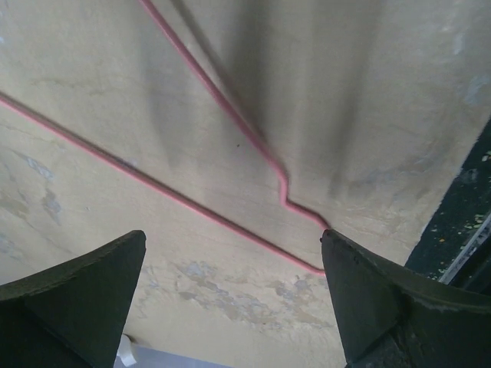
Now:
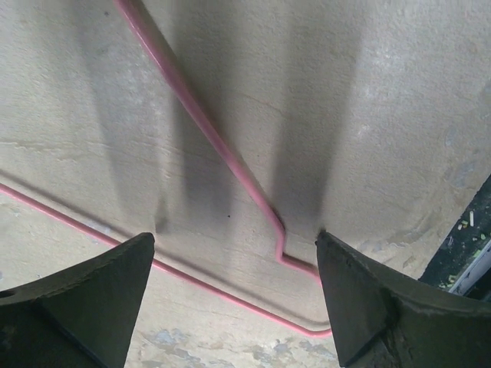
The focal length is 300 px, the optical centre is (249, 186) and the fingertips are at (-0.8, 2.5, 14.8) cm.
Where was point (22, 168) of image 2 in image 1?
[61, 105]
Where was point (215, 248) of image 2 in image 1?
[228, 181]
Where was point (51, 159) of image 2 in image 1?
[83, 95]
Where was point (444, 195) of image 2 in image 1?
[456, 114]
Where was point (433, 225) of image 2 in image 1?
[446, 150]
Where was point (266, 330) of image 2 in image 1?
[285, 266]
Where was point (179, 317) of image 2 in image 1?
[206, 250]
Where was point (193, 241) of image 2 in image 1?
[209, 172]
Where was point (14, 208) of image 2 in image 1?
[60, 145]
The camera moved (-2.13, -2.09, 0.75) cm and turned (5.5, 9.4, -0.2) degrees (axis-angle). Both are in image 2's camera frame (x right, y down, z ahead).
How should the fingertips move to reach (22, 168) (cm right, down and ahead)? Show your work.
Same point in image 1: (61, 105)
Lens distortion: small
Without the rotation = (61, 105) rotated by (-5.5, -9.4, 0.2) degrees = (-10, 126)
Shift in y = 126 - 168 = -42 px
Pixels from centre = 126 - 186 = -60 px
Depth = (focal length * move down - pixels from centre * move ahead) / shift = (300 * (-2.09) - (-60) * 0.75) / (-42) = (-627 - (-45)) / (-42) = -582 / (-42) = 13.9 cm
Right of the camera ≈ -10.7 cm
Down from the camera ≈ -0.9 cm
Offset = (right, down, depth) - fingertips = (-10.7, -0.9, 13.9) - (-0.8, 2.5, 14.8) = (-9.9, -3.4, -0.9) cm
Between the fingers? no
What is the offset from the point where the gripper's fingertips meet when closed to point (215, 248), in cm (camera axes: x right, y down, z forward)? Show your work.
Same point in image 1: (228, 181)
Lens distortion: small
Without the rotation = (228, 181) rotated by (-5.5, -9.4, 0.2) degrees = (177, 210)
Shift in x = 177 - 215 = -38 px
Pixels from centre = 177 - 249 = -72 px
Depth = (focal length * move right - pixels from centre * move ahead) / shift = (300 * (-2.13) - (-72) * 0.75) / (-38) = (-639 - (-54)) / (-38) = -585 / (-38) = 15.4 cm
Right of the camera = (x - centre x) * depth / focal length = (215 - 249) * 15.4 / 300 = -1.7 cm
Down from the camera = (y - centre y) * depth / focal length = (248 - 186) * 15.4 / 300 = 3.2 cm
Offset = (right, down, depth) - fingertips = (-1.7, 3.2, 15.4) - (-0.8, 2.5, 14.8) = (-0.9, 0.7, 0.6) cm
Between the fingers? yes
